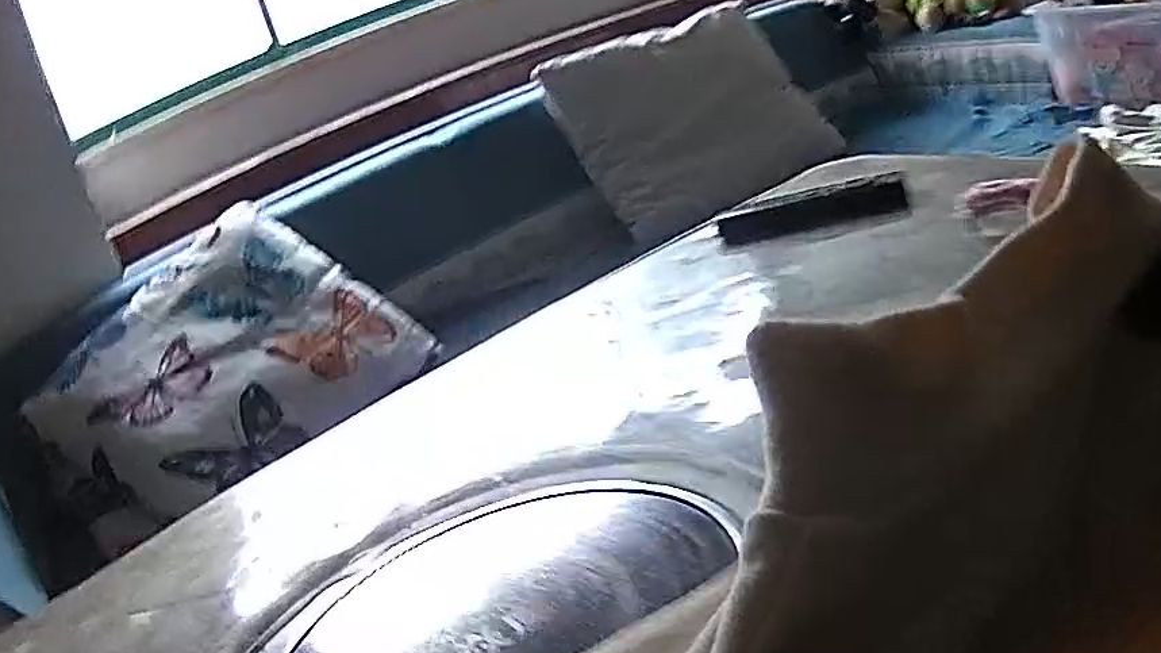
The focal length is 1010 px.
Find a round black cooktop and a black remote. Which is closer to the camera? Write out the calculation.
Round black cooktop: pixel (507, 590), depth ≈ 44.8 cm
Black remote: pixel (883, 192), depth ≈ 78.8 cm
Compare the depths: 44.8 < 78.8
Answer: round black cooktop
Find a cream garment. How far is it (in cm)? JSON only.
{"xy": [980, 461], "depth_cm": 15.9}
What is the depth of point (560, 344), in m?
0.71
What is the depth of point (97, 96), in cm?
226.4
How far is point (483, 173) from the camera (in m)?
2.09
